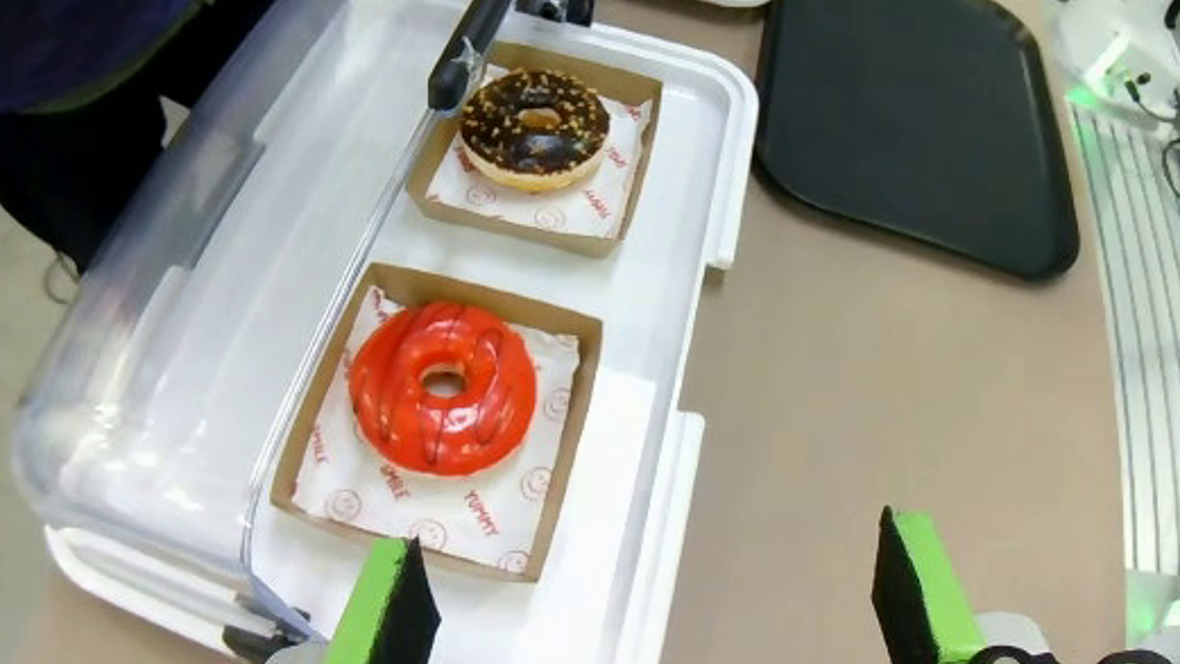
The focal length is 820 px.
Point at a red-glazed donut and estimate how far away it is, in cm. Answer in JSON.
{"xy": [469, 431], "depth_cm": 38.0}
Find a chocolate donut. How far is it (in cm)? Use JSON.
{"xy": [535, 125], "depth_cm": 50.4}
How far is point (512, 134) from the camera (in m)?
0.498
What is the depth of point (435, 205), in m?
0.468
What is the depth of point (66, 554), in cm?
33.1
